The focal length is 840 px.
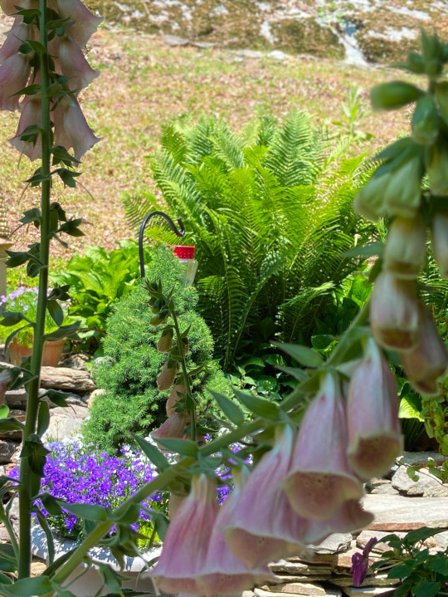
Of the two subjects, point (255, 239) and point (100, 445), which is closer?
point (100, 445)

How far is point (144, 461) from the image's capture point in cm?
262

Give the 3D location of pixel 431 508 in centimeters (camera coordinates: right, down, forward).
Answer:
(81, 82, 324)

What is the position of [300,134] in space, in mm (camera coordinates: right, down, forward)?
(428, -910, 4763)

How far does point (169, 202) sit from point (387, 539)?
3141 millimetres

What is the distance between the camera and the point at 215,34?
9.88 meters

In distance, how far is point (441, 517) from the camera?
316cm

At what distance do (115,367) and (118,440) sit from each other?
27 centimetres

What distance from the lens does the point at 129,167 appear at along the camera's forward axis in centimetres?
712

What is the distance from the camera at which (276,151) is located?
4669 mm

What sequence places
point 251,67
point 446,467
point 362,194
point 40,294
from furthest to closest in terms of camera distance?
point 251,67 > point 446,467 > point 40,294 > point 362,194

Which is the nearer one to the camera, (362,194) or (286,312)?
(362,194)

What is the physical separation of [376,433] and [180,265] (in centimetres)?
270

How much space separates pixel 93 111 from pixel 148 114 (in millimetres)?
504

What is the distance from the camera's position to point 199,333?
10.2 feet

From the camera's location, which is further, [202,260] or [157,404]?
[202,260]

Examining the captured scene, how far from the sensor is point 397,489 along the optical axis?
145 inches

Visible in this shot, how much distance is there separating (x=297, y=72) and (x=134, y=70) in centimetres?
184

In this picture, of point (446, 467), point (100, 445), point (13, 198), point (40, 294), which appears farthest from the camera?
point (13, 198)

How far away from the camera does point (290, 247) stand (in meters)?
4.16

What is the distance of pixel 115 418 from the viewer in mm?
2815

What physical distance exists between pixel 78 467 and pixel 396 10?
29.7 feet

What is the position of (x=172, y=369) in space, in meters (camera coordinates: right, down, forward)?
(-0.06, 0.09, 1.04)
